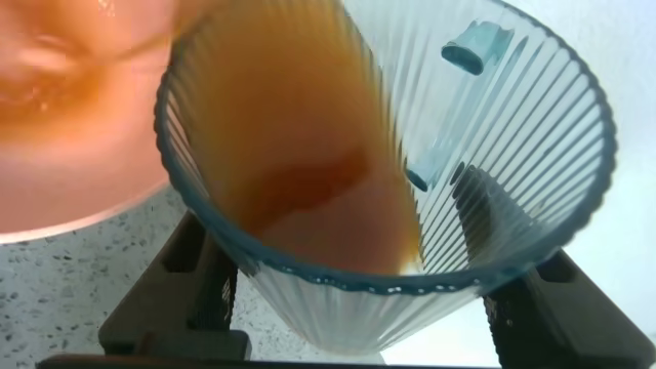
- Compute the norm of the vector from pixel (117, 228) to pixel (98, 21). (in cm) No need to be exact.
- 10 centimetres.
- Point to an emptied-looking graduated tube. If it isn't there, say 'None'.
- None
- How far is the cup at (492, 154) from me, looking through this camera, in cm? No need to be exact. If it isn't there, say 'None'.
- 11 centimetres.
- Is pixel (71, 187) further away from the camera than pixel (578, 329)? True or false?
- True.
